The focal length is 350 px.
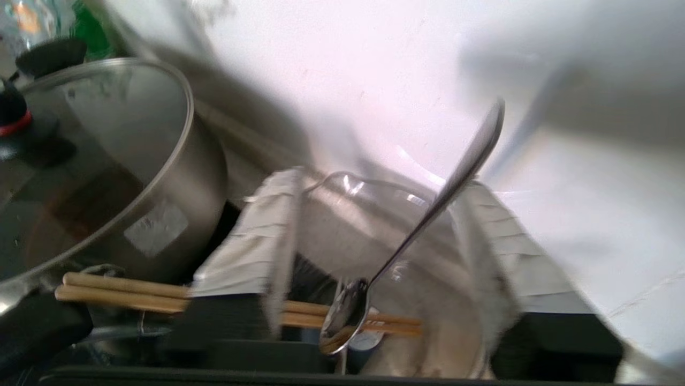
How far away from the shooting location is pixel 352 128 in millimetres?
257

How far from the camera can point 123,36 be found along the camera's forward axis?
0.43m

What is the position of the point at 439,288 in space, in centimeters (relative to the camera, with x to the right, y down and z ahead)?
(8.0, 7.6, 29.0)

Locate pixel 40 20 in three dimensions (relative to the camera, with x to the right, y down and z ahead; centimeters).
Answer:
(-35.4, -20.7, 40.4)

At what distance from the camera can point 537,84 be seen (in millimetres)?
152

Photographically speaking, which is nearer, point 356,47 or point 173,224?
point 356,47

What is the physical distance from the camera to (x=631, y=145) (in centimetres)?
14.3

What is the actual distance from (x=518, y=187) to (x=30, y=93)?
46.8 centimetres

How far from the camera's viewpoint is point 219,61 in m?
0.32

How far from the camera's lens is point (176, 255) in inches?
11.46

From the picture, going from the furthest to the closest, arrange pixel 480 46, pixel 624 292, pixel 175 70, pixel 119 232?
pixel 175 70
pixel 119 232
pixel 624 292
pixel 480 46

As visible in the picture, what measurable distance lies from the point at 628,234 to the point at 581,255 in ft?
0.10

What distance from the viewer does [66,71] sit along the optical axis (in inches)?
14.52

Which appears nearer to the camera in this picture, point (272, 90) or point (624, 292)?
point (624, 292)

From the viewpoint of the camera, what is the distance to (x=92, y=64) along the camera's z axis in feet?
1.21

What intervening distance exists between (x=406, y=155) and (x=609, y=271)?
0.439 ft

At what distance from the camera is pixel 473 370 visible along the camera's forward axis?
262mm

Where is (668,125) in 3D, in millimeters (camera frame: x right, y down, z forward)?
(122, -27, 130)

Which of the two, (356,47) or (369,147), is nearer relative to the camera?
(356,47)

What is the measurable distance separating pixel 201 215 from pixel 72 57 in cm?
26.7

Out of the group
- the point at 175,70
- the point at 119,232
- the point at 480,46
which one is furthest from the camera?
the point at 175,70

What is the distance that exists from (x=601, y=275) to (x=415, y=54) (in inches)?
6.36

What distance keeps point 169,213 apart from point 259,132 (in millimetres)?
129
